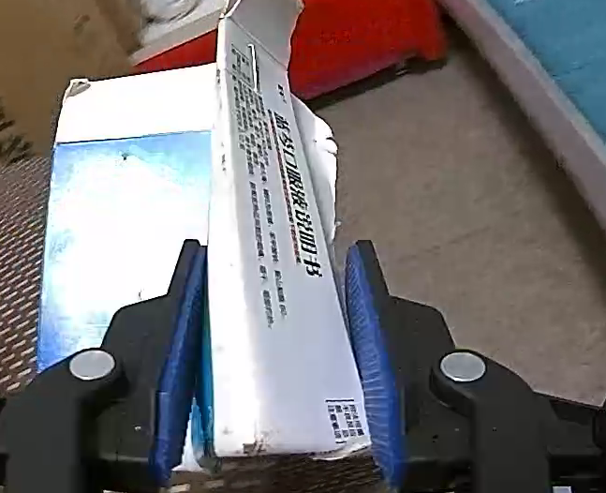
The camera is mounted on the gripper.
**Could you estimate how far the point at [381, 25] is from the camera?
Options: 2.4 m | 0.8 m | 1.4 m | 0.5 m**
1.4 m

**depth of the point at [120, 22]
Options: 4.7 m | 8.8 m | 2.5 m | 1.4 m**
1.4 m

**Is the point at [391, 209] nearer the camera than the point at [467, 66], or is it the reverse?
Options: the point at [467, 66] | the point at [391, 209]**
the point at [391, 209]

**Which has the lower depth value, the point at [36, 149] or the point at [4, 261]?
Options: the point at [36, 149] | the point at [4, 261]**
the point at [4, 261]

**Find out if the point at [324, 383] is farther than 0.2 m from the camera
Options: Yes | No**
No

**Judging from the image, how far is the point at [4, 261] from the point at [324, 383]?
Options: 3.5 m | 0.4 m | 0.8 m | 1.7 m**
0.4 m

